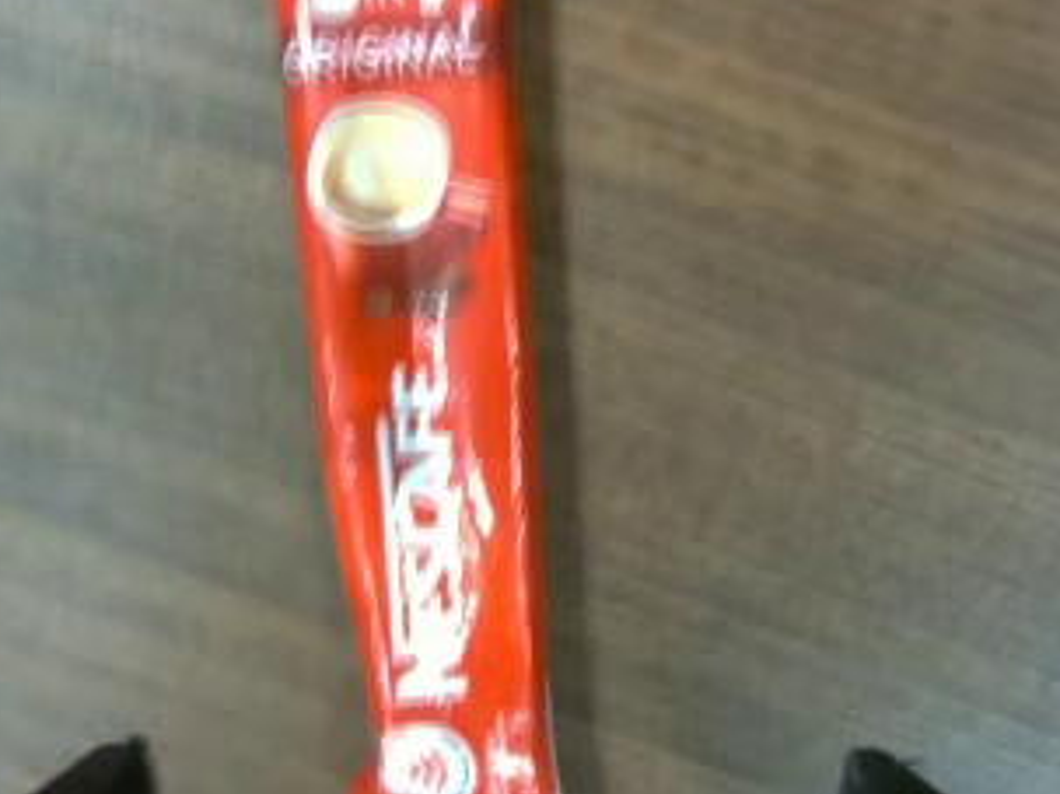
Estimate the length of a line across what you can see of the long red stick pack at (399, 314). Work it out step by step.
Physical span: about 2.8 cm
Edges: (310, 318), (527, 309)
Span in the image = sqrt((527 - 310)^2 + (318 - 309)^2) = 217 px
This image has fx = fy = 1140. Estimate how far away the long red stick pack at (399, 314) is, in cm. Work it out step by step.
Distance from the camera = focal length * physical span / span in the image = 1140 * 2.8 / 217 = 14.7 cm
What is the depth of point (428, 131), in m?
0.140
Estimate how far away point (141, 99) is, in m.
0.153
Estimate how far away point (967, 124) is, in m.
0.139
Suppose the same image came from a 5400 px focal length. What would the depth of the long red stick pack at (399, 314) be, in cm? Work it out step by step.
Distance from the camera = focal length * physical span / span in the image = 5400 * 2.8 / 217 = 69.7 cm
